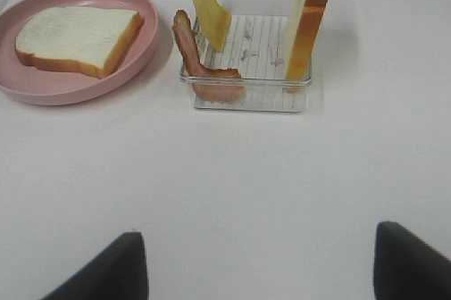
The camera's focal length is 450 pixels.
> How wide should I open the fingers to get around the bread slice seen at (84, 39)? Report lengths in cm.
13
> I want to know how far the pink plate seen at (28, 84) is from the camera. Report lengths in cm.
50
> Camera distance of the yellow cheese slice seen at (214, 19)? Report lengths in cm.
54
